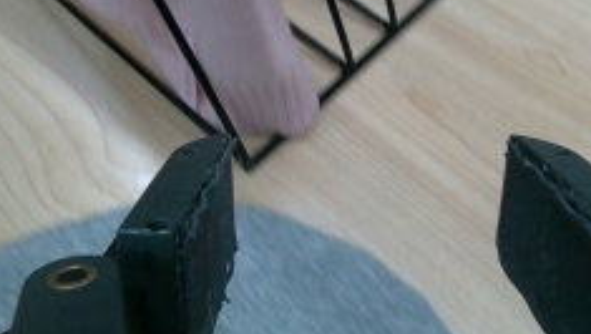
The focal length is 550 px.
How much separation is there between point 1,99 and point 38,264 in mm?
82

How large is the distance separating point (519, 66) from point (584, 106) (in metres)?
0.033

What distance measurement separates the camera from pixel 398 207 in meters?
0.215

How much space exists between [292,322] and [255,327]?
0.013 m

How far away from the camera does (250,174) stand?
0.221 metres

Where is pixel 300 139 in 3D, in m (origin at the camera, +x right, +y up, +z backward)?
(0.002, 0.012, -0.228)

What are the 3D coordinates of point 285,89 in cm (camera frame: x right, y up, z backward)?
(-0.4, 3.0, -21.1)

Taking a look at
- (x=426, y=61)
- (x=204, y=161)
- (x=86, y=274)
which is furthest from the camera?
(x=426, y=61)

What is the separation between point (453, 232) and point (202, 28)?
0.122 m

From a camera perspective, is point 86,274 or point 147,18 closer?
point 86,274

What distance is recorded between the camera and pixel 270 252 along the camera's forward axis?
20.2cm

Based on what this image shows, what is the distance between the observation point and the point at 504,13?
0.843 ft

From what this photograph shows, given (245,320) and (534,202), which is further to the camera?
(245,320)

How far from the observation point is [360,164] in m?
0.223

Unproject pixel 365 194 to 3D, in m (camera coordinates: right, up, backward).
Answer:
(0.028, -0.011, -0.218)

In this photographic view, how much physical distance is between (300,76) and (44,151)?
0.108 meters

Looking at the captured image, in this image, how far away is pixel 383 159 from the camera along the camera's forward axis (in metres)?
0.224

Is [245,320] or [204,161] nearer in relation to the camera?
[204,161]

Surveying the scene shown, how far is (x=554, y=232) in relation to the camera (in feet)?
0.272

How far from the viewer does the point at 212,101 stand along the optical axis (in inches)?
8.34

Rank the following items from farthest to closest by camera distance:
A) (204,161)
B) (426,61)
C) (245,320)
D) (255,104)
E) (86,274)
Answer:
(426,61) → (255,104) → (245,320) → (204,161) → (86,274)

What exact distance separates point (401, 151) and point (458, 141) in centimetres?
2.6

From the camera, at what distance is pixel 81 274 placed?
0.071 metres
